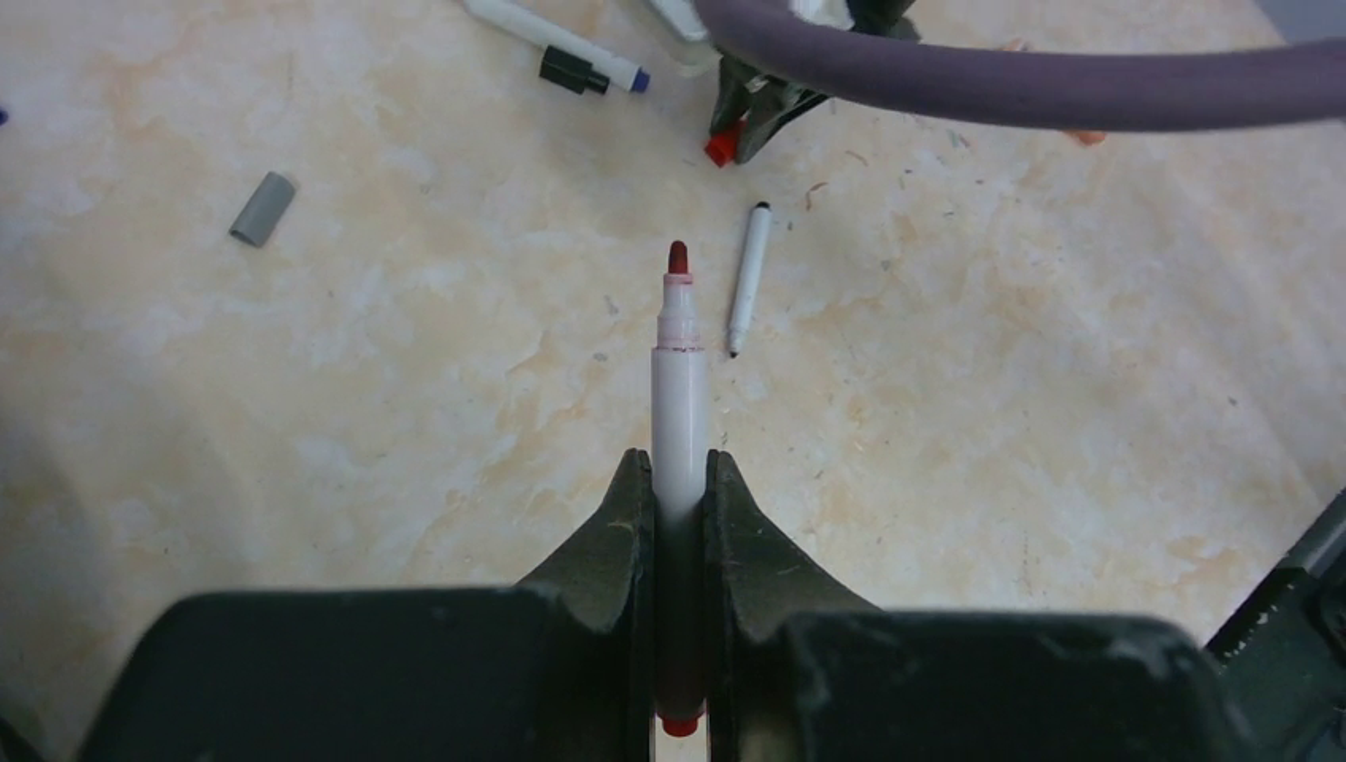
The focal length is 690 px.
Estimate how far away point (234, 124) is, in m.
0.292
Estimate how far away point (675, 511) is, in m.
0.113
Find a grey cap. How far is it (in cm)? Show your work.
Pixel: (261, 208)
Opposite edges: (243, 241), (286, 178)
Apparent size = √((286 - 243)² + (241 - 178)²) = 76 px
True size ≈ 3.3 cm
Distance from the camera = focal length × true size / apparent size = 690 × 3.3 / 76 = 30.0 cm
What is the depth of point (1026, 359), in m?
0.382
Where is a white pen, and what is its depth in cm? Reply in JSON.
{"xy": [678, 359], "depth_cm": 11.0}
